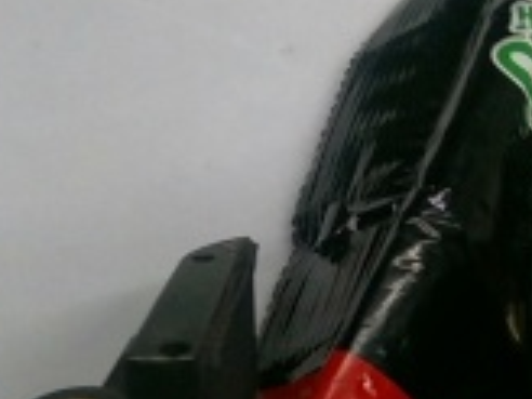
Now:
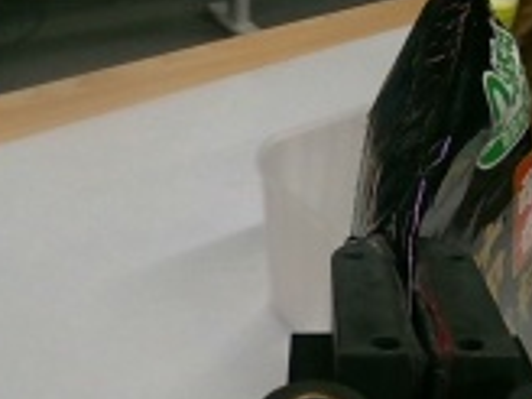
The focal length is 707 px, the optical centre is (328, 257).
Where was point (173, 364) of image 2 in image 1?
out of view
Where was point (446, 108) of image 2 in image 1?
moved
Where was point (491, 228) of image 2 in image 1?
moved
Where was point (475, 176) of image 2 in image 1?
moved
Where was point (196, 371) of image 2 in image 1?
out of view
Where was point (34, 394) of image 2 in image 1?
out of view
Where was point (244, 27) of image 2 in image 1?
out of view
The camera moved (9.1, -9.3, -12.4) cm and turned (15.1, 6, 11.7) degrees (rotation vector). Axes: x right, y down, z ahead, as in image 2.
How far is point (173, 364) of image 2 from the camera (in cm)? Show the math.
Match in image 1: out of view, so can't triangulate
Depth by eye ≈ 33.2 cm
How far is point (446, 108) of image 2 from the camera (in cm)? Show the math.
Match in image 1: it moved, so can't triangulate
Depth by eye ≈ 12.8 cm
